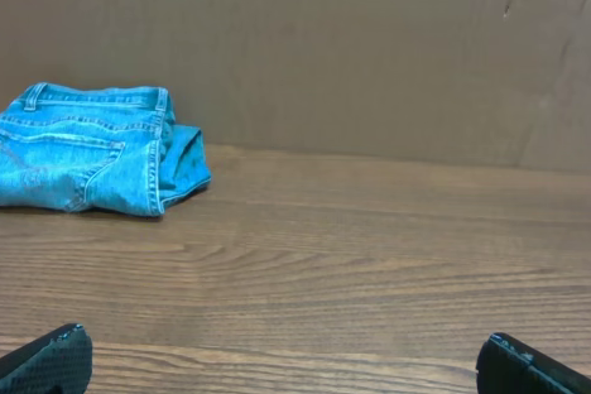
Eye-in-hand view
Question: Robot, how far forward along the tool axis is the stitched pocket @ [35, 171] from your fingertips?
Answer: Roughly 12.5 in.

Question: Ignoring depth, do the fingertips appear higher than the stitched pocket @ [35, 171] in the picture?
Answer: No.

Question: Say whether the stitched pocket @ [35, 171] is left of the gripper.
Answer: Yes.

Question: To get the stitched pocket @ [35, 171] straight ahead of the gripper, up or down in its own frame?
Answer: Down.

